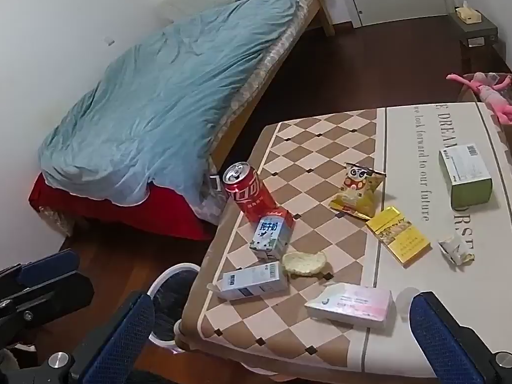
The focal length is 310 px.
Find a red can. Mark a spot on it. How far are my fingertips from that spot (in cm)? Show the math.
Where the fingertips would meet: at (284, 290), depth: about 12.9 cm
Red can: at (244, 185), depth: about 53.1 cm
Forward = object depth - fingertip depth = 53.1 - 12.9 = 40.2 cm
Right of the fingertips: about -6.6 cm
Down from the fingertips: about -7.1 cm
Distance = sqrt(forward^2 + right^2 + down^2) = sqrt(40.2^2 + (-6.6)^2 + (-7.1)^2) = 41.4 cm
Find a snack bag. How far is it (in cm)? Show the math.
Location: (354, 198)
Edges: (350, 214), (366, 167)
Apparent span = sqrt((366 - 350)^2 + (214 - 167)^2) = 50 px
True span: about 8.6 cm
Distance = focal length * true span / apparent span = 310 * 8.6 / 50 = 53.3 cm
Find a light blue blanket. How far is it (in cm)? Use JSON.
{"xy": [147, 124], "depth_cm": 93.2}
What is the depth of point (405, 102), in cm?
138.5
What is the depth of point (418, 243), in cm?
42.6
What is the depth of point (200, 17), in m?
1.94
